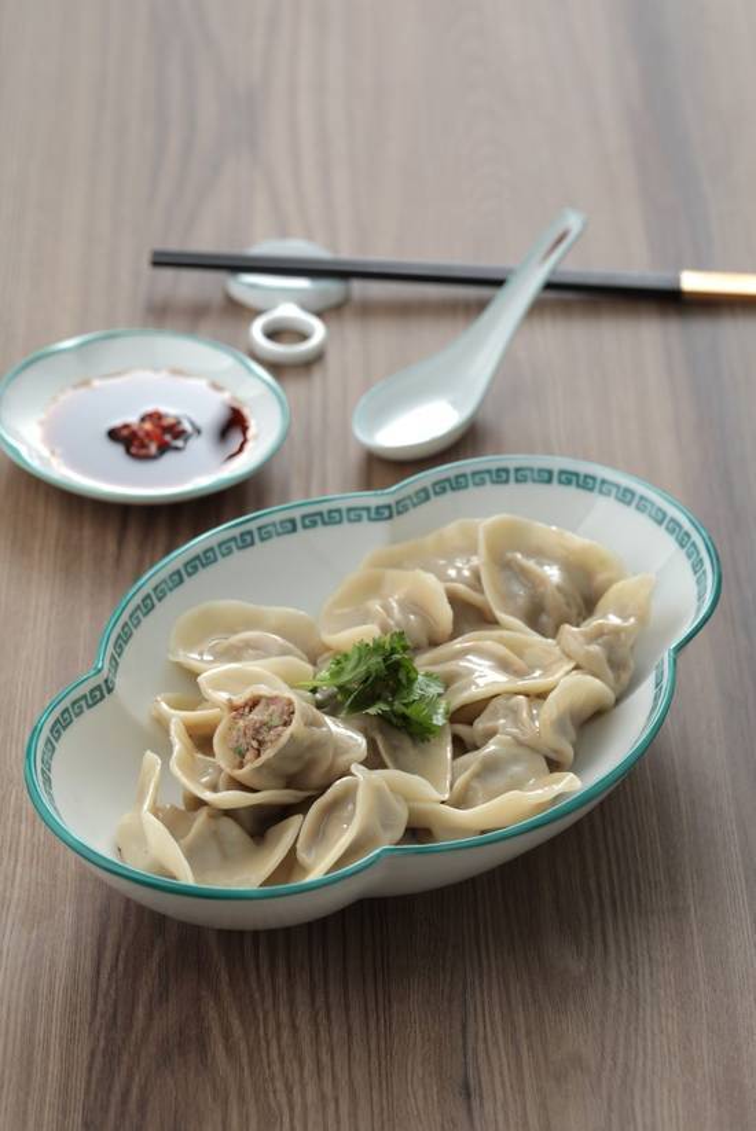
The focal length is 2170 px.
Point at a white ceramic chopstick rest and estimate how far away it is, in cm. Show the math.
Pixel: (287, 304)
Edges: (282, 239), (292, 364)
Size in pixels = √((292 − 282)² + (364 − 239)²) = 125 px
Physical size ≈ 5.5 cm
Distance = focal length × physical size ÷ size in pixels = 2170 × 5.5 ÷ 125 = 95.5 cm
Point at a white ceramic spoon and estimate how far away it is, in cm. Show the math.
Pixel: (459, 366)
Edges: (377, 454), (583, 217)
Size in pixels = √((583 − 377)² + (454 − 217)²) = 314 px
Physical size ≈ 12.8 cm
Distance = focal length × physical size ÷ size in pixels = 2170 × 12.8 ÷ 314 = 88.5 cm
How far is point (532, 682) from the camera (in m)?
0.690
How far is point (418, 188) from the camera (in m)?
1.021
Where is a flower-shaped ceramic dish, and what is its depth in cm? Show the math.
Pixel: (301, 577)
Edges: (32, 786), (703, 533)
Size in pixels = √((703 − 32)² + (786 − 533)²) = 717 px
Physical size ≈ 23.4 cm
Distance = focal length × physical size ÷ size in pixels = 2170 × 23.4 ÷ 717 = 70.8 cm
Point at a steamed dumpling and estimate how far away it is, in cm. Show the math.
Pixel: (197, 840)
Edges: (120, 821), (279, 862)
Size in pixels = √((279 − 120)² + (862 − 821)²) = 164 px
Physical size ≈ 4.9 cm
Distance = focal length × physical size ÷ size in pixels = 2170 × 4.9 ÷ 164 = 64.8 cm
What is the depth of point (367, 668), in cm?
66.5
